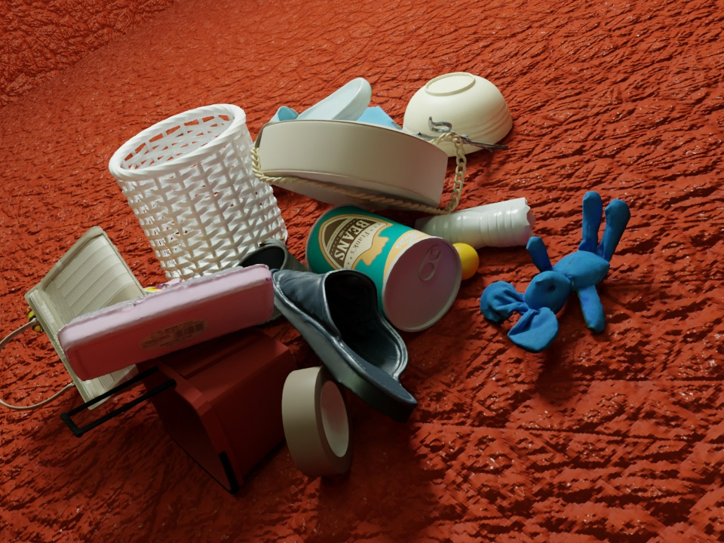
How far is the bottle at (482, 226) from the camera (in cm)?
77.0
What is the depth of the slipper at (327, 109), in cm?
105.3
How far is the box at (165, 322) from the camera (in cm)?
67.4
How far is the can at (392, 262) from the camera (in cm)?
74.5
